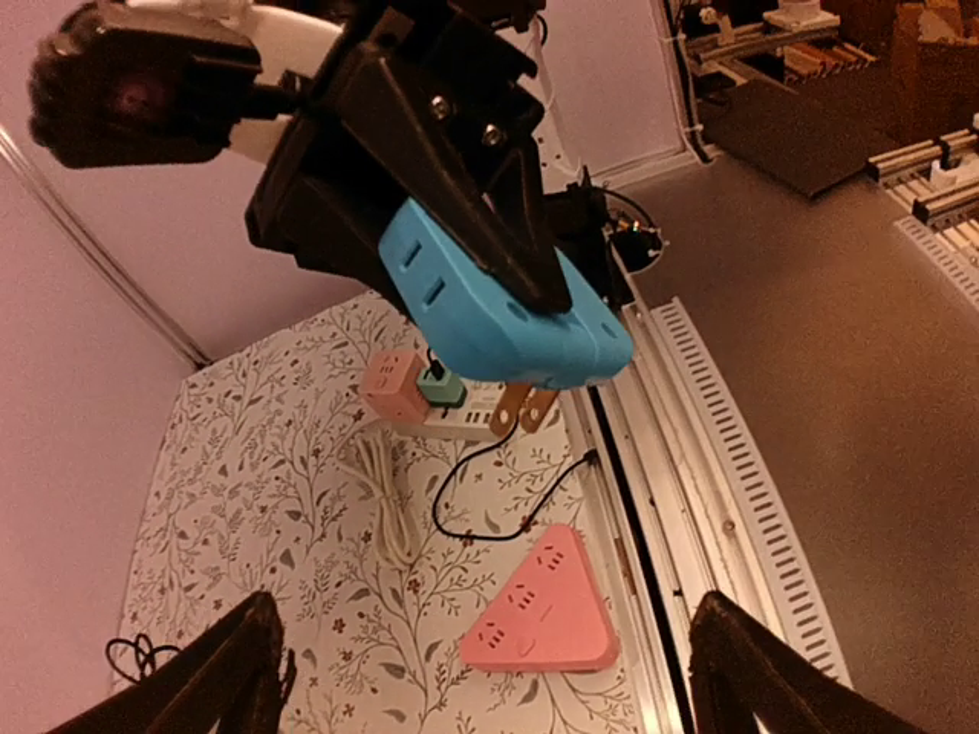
* **forward distance from the gripper tips along the gripper's axis to the adapter:** 1.5 inches
* **Up/down to aim the gripper at the adapter (camera frame):** Up
